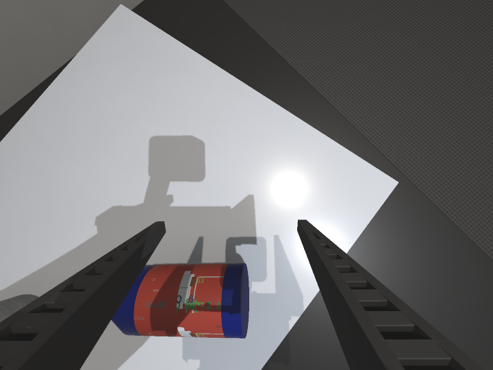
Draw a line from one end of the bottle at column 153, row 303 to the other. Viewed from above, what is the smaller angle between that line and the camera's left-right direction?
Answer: 3 deg
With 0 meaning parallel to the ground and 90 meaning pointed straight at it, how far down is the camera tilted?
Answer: 79 deg
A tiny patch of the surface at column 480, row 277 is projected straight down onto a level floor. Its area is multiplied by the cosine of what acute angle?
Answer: 0 deg
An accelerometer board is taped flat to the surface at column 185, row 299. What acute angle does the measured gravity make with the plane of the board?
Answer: 73 deg
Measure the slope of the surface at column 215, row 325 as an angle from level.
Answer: 19 deg
